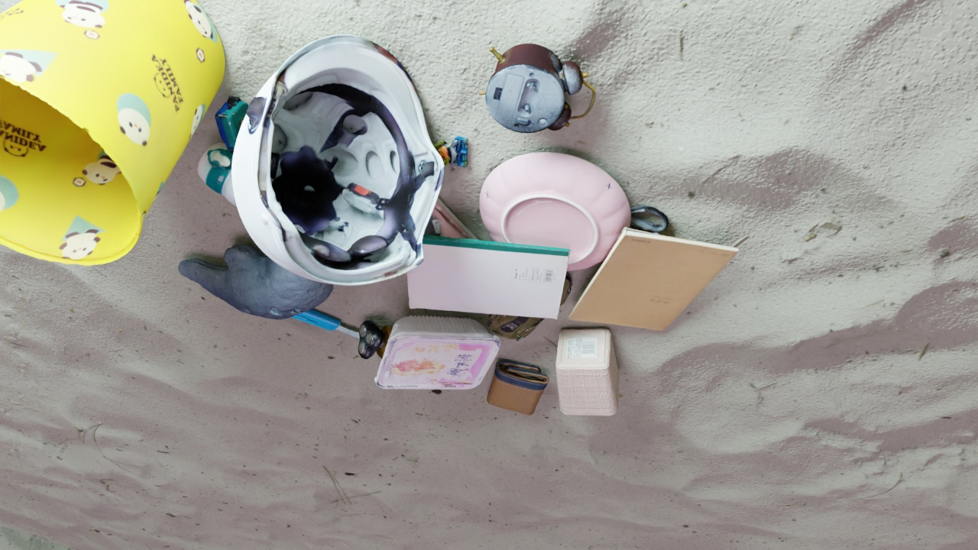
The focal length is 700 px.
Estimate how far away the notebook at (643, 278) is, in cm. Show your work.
Endpoints: (570, 319), (737, 248)
Real size ≈ 24.0 cm
Size in the image = √((737 - 570)² + (319 - 248)²) = 181 px
Depth = focal length × real size / size in the image = 700 × 24.0 / 181 = 92.8 cm
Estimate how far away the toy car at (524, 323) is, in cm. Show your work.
Endpoints: (489, 329), (572, 284)
Real size ≈ 13.6 cm
Size in the image = √((572 - 489)² + (329 - 284)²) = 94 px
Depth = focal length × real size / size in the image = 700 × 13.6 / 94 = 101.3 cm
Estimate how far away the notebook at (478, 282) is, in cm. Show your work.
Endpoints: (407, 273), (563, 286)
Real size ≈ 20.8 cm
Size in the image = √((563 - 407)² + (286 - 273)²) = 157 px
Depth = focal length × real size / size in the image = 700 × 20.8 / 157 = 92.7 cm
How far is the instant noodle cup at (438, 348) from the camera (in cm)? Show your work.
Endpoints: (383, 352), (497, 355)
Real size ≈ 17.3 cm
Size in the image = √((497 - 383)² + (355 - 352)²) = 114 px
Depth = focal length × real size / size in the image = 700 × 17.3 / 114 = 106.2 cm
